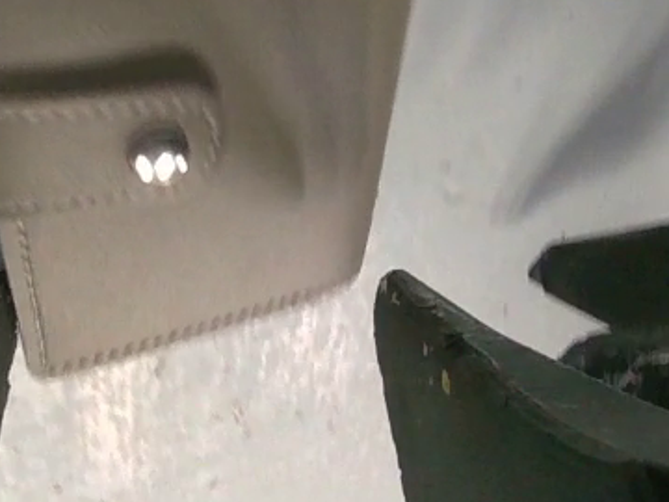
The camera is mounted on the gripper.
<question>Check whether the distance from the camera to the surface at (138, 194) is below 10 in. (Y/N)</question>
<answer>Y</answer>
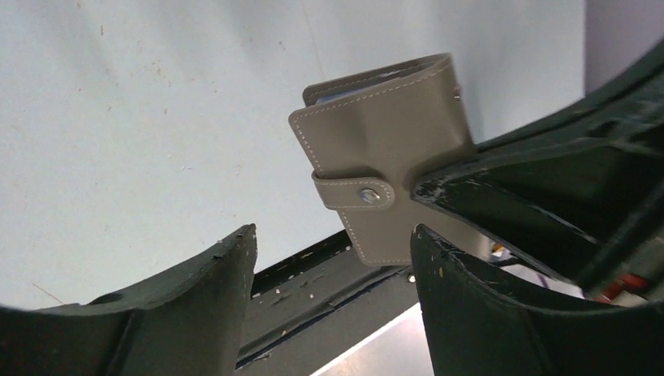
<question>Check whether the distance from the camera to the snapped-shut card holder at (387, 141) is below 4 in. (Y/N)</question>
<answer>N</answer>
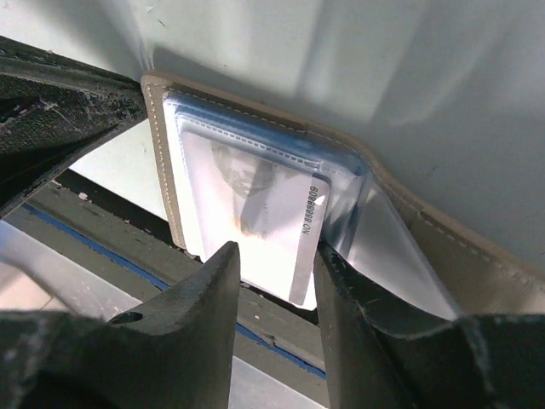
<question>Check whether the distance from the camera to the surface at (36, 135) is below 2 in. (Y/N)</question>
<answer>N</answer>
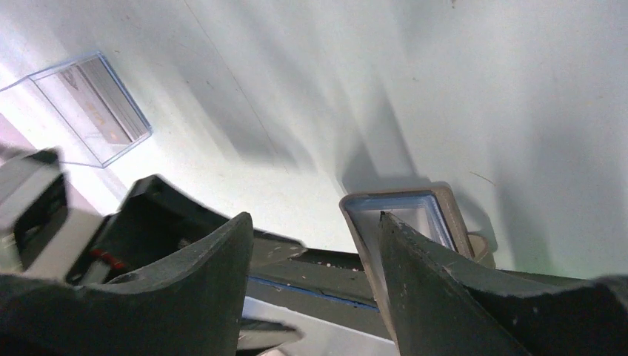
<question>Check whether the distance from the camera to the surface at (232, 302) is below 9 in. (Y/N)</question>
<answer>Y</answer>
